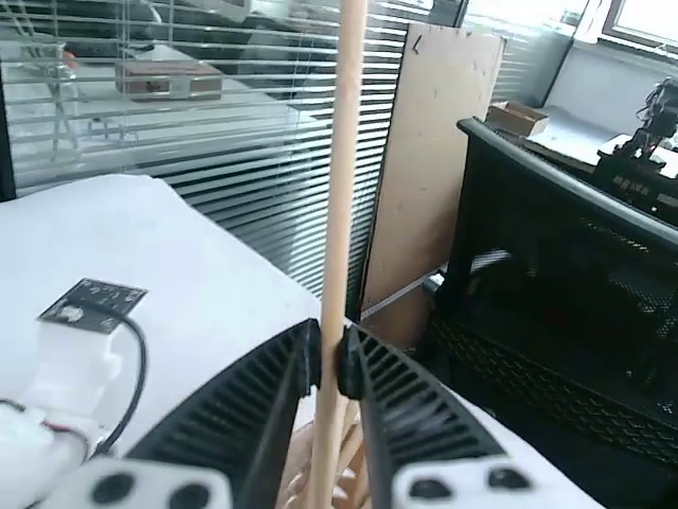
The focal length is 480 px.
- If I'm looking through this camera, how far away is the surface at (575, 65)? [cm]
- I'd estimate 184.2 centimetres.
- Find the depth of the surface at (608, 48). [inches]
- Close to 69.2 inches.
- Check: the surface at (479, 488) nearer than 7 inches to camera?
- Yes
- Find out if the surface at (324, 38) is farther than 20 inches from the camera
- Yes
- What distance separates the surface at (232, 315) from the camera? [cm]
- About 47.5 centimetres from the camera.
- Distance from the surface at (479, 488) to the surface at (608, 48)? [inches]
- roughly 81.9 inches
